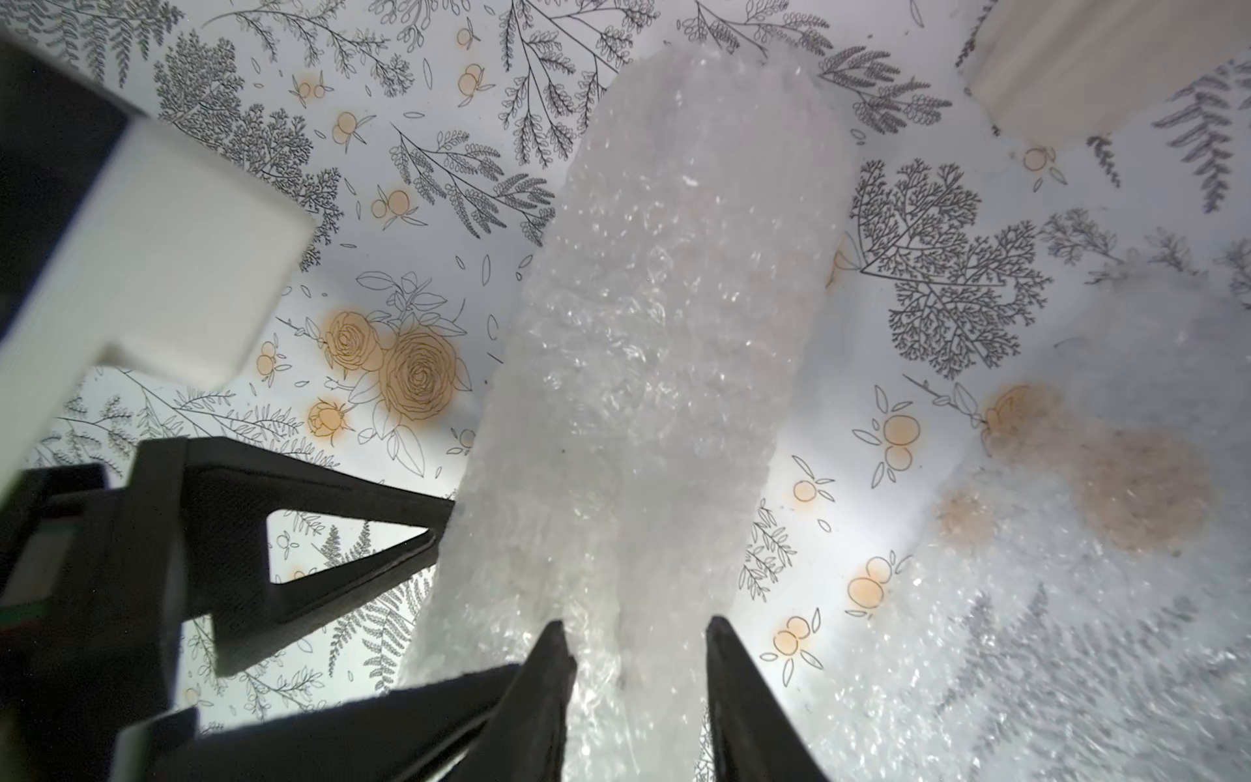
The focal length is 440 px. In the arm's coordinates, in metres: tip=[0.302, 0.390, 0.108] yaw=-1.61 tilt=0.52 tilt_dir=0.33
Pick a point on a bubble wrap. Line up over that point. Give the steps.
Bubble wrap: pixel (1049, 655)
Spot straight below the gripper: (677, 527)
Error right in the image ~ 0.137 m
Error up in the image ~ -0.036 m
Image right, in the arm's axes = (cos(yaw), sin(yaw)) = (cos(-1.61), sin(-1.61)) = (-0.039, -0.999)
Image up, in the arm's axes = (-sin(yaw), cos(yaw)) = (0.999, -0.039)
Move = error right * image right + error up * image up = 0.137 * (-0.039, -0.999) + (-0.036) * (0.999, -0.039) = (-0.041, -0.135) m
Goal = tip + move = (0.302, 0.390) + (-0.041, -0.135) = (0.261, 0.255) m
Length of the move = sqrt((-0.041)**2 + (-0.135)**2) = 0.141 m
Already lined up (within 0.02 m)? 0.141 >= 0.02, so no
